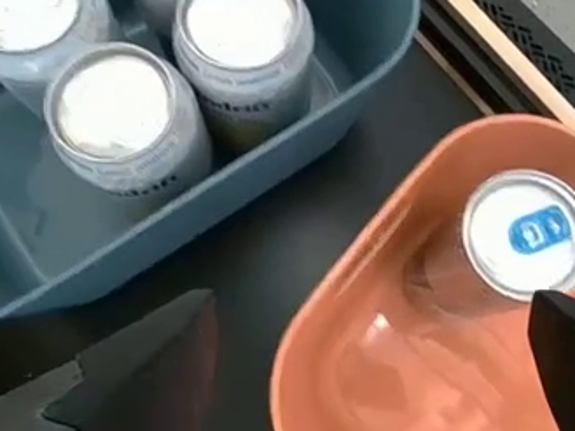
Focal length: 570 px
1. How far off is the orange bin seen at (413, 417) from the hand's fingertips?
10 in.
